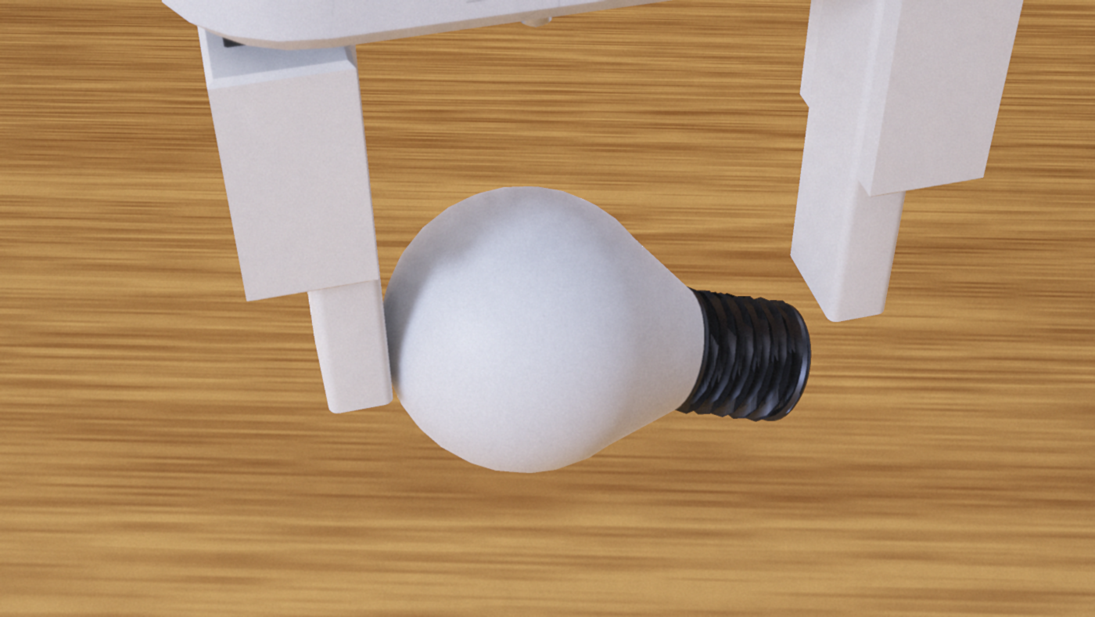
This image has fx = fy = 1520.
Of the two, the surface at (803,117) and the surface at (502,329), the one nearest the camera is the surface at (502,329).
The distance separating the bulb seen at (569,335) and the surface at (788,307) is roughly 6.4 cm.
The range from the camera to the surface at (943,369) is 45.4 cm.
